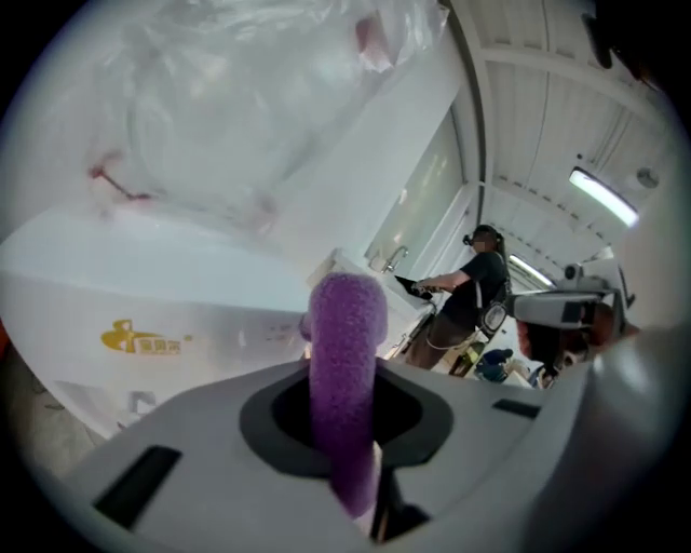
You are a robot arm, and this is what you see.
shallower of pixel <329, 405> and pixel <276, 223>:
pixel <329, 405>
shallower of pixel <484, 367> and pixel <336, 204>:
pixel <336, 204>
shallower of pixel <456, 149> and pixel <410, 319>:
pixel <410, 319>
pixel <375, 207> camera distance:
86.7 centimetres
